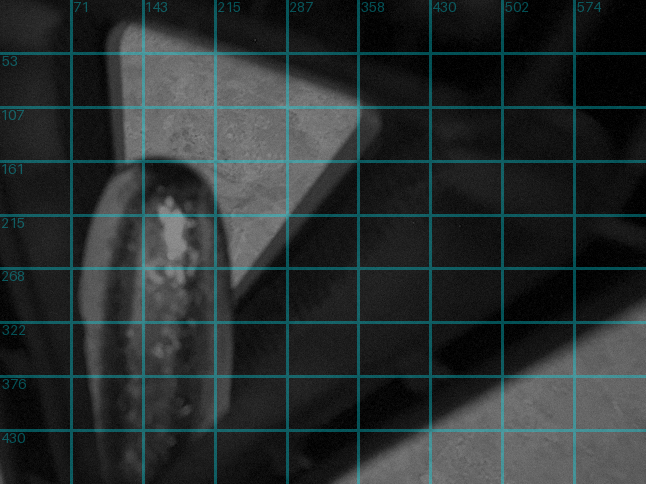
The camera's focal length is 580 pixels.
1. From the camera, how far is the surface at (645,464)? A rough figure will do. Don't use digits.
thirty-two centimetres
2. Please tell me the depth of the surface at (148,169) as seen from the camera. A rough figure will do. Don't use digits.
six centimetres
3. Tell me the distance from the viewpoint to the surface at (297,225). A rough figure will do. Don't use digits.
eight centimetres
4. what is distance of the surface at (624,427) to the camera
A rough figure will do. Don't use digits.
thirty-three centimetres
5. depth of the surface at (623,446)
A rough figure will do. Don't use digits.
thirty-two centimetres
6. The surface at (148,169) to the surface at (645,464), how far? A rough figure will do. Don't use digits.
thirty-two centimetres
